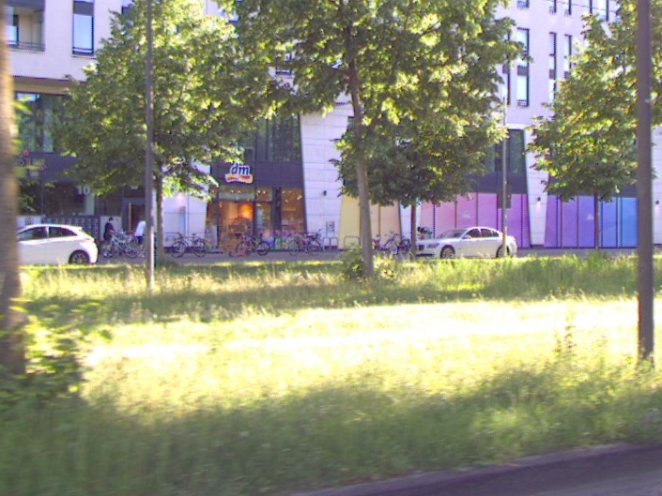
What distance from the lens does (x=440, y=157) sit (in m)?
33.9

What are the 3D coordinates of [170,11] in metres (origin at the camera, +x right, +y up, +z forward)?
(-5.25, 7.44, 29.77)

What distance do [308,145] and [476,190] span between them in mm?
11613

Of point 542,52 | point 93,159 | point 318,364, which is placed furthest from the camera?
point 542,52

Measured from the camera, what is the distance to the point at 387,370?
727 cm

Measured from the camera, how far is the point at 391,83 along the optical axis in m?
20.6

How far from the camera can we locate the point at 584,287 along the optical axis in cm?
1790

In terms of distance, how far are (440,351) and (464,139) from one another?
26.9m

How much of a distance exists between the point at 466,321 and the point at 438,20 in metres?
7.90

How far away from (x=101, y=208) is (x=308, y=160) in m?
11.2

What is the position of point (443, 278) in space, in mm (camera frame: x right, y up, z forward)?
(2403, -605, 19893)

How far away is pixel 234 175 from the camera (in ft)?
150

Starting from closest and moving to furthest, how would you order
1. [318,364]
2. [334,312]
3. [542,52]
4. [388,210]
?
[318,364] → [334,312] → [388,210] → [542,52]

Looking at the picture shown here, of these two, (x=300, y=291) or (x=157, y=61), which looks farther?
(x=157, y=61)

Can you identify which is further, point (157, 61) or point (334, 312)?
point (157, 61)

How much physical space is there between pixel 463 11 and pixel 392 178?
50.2 ft

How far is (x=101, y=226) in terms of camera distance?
40.6 m

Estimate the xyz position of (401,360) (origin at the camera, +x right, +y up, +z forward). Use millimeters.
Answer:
(567, -882, 7609)

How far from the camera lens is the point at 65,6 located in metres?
38.7

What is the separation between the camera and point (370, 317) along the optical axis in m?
12.5

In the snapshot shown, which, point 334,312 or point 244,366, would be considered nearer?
point 244,366

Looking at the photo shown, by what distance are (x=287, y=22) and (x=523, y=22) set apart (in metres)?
39.7

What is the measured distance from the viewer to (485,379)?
269 inches
